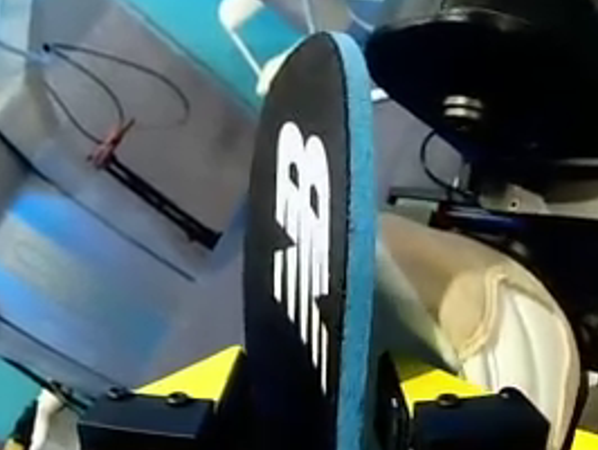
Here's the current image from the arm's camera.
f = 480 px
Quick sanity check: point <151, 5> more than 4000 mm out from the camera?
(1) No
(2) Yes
1
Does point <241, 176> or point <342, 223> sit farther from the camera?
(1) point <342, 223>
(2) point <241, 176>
2
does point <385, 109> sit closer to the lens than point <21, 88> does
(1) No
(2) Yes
2
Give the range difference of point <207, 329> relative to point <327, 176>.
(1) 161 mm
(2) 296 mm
2
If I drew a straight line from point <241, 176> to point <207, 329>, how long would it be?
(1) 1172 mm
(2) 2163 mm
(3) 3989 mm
2
